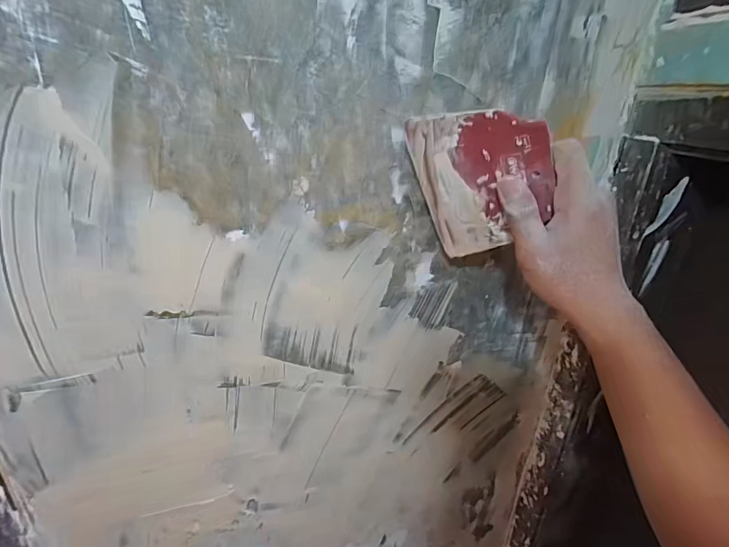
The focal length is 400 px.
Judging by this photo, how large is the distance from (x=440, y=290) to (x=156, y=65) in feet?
0.981

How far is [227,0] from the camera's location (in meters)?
0.269

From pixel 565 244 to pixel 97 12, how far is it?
33.1 cm

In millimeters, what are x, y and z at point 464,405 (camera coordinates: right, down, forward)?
(125, 164, 490)

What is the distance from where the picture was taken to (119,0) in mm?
254

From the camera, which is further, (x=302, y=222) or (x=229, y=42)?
(x=302, y=222)

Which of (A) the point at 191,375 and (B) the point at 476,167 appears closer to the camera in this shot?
(B) the point at 476,167

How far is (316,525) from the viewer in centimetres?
50.0

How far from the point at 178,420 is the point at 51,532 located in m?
0.156

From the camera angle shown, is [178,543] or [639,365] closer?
[639,365]

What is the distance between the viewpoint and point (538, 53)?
34.0 cm

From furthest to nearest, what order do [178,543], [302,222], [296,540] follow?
[296,540], [178,543], [302,222]

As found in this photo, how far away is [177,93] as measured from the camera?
0.281 meters

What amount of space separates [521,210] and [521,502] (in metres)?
0.516

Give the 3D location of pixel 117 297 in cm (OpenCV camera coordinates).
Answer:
(-19.1, 1.9, 32.3)

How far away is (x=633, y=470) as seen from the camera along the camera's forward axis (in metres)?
0.301

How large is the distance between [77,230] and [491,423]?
1.606 ft

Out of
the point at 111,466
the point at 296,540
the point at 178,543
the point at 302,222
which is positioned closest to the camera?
the point at 302,222

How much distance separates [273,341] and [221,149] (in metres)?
0.173

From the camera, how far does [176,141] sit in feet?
0.960

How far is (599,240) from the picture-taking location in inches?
10.64

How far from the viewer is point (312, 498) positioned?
1.570ft

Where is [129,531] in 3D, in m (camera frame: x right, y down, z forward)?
(-0.236, 0.260, 0.415)
